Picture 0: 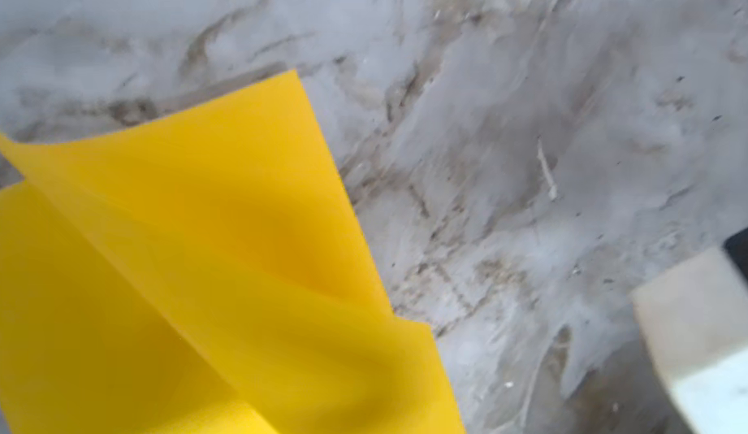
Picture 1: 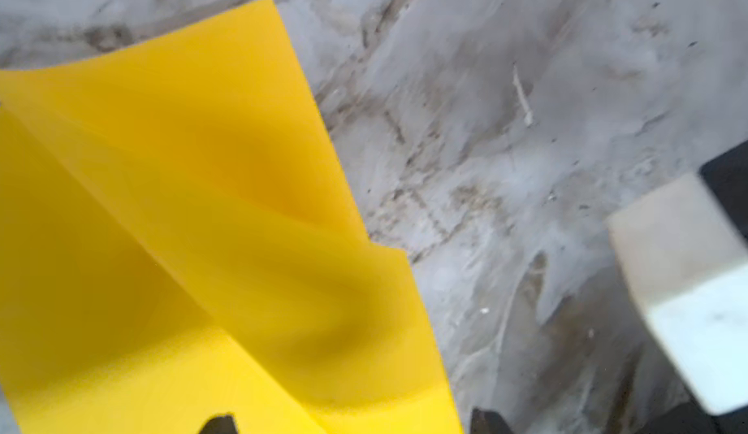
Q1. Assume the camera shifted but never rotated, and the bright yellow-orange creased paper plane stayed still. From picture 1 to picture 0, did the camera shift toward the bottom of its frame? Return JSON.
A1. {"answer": "no"}

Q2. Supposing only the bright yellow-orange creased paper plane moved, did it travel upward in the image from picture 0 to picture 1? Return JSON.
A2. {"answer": "yes"}

